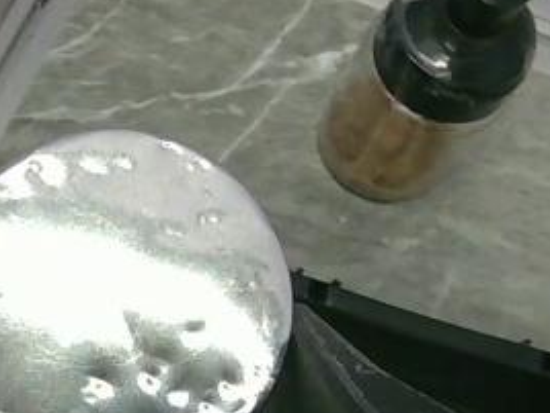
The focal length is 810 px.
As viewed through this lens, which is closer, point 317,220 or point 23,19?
point 317,220

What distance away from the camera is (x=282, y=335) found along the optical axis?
12.6 cm

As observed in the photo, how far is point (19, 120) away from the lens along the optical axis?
15.51 inches

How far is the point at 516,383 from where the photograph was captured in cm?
31.5

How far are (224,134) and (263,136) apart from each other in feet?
0.07

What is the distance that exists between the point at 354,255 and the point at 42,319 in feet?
0.94

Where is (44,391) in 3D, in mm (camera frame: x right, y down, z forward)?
(-34, 28, 116)

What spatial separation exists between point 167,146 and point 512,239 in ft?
1.03

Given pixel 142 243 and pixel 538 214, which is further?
pixel 538 214

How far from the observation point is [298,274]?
0.30 metres

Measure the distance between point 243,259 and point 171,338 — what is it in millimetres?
17

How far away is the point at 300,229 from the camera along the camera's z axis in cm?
39.6

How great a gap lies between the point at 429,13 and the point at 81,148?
0.700ft

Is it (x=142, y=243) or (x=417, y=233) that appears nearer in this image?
(x=142, y=243)

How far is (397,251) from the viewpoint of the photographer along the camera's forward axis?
0.40 meters

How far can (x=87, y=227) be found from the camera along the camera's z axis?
12.3 centimetres

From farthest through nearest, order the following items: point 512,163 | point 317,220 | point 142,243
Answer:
point 512,163
point 317,220
point 142,243

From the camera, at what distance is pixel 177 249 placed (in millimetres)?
125

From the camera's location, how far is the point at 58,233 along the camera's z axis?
0.12 m

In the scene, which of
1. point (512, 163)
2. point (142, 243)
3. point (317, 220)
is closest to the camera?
point (142, 243)

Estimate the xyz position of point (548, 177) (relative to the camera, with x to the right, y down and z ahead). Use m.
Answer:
(0.136, -0.014, 0.428)

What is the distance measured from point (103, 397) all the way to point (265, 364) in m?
0.03

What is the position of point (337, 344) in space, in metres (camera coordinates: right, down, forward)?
(0.009, 0.020, 0.120)
